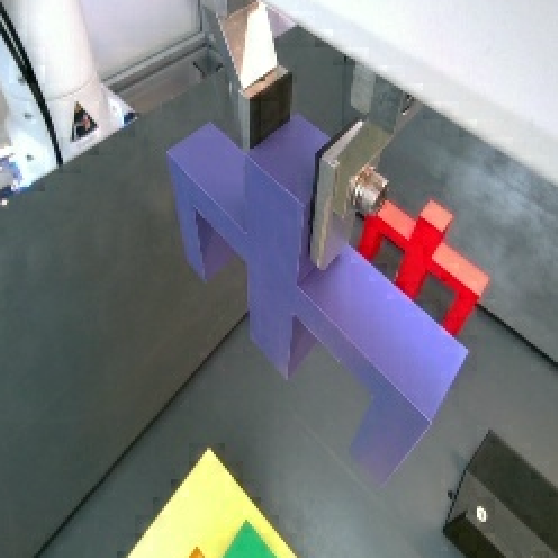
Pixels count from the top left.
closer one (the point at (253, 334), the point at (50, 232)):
the point at (253, 334)
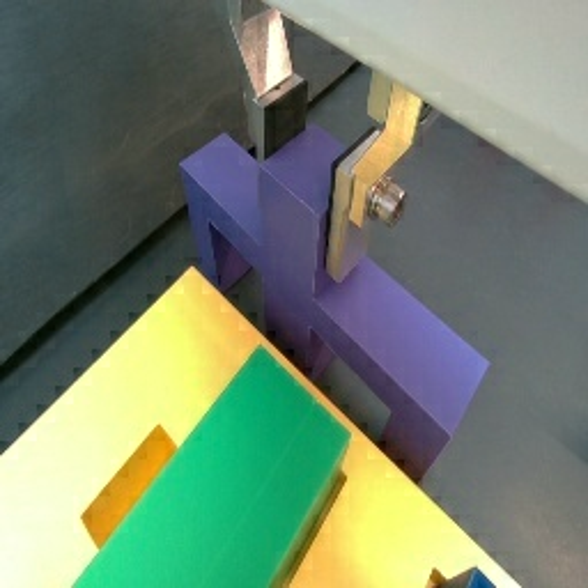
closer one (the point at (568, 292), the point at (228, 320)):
the point at (228, 320)
